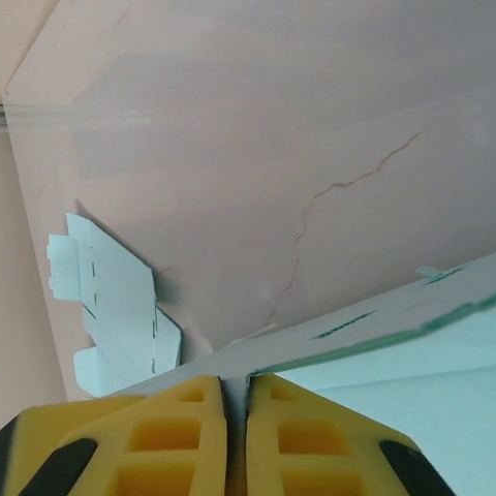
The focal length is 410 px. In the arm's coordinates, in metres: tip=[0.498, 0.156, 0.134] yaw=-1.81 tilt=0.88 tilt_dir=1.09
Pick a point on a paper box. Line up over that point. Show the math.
Paper box: at (440, 398)
Spot straight below the gripper: (445, 283)
Offset right in the image ≈ 0.005 m
Offset up in the image ≈ -0.051 m
Image right, in the arm's axes = (cos(yaw), sin(yaw)) = (cos(-1.81), sin(-1.81)) = (-0.237, -0.972)
Image up, in the arm's axes = (-sin(yaw), cos(yaw)) = (0.972, -0.237)
Move = offset right × image right + offset up × image up = 0.005 × (-0.237, -0.972) + (-0.051) × (0.972, -0.237) = (-0.051, 0.007) m
New position = tip + move = (0.498, 0.156) + (-0.051, 0.007) = (0.447, 0.163) m
Length of the move = √((-0.051)² + 0.007²) = 0.051 m
Lined up before moving (within 0.02 m)? 0.051 ≥ 0.02, so no
